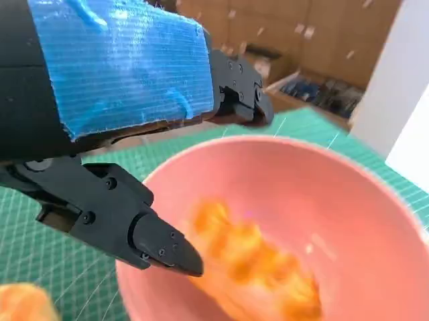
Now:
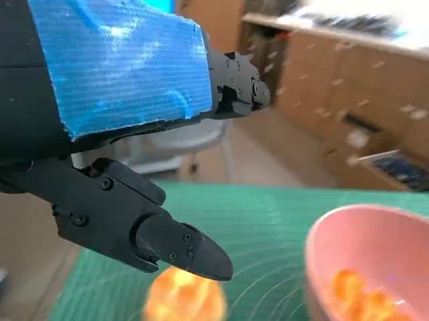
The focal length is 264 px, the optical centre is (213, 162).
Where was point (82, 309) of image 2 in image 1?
out of view
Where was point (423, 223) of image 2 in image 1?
[278, 140]
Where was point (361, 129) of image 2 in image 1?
[262, 58]
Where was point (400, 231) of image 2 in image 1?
[261, 156]
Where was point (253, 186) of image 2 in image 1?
[124, 149]
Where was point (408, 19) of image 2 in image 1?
out of view
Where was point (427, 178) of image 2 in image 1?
[325, 92]
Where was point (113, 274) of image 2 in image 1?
out of view
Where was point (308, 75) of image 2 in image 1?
[203, 13]
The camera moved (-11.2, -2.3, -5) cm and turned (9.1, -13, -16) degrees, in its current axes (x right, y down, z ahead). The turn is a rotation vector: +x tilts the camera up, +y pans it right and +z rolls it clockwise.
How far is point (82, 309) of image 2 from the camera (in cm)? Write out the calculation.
Same point in image 1: out of view, so can't triangulate
Estimated depth ~ 25.8 cm
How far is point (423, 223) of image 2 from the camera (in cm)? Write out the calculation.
Same point in image 1: (278, 140)
Lens distortion: small
With the camera's turn undone = (278, 140) rotated by (-9.1, 13, 16) degrees = (344, 211)
Parallax in x = 344 - 423 = -79 px
Pixels from centre = 344 - 213 = 131 px
Depth = (focal length * move right - pixels from centre * move ahead) / parallax = (264 * (-11.2) - 131 * (-5)) / (-79) = (-2956.8 - (-655)) / (-79) = -2301.8 / (-79) = 29.1 cm
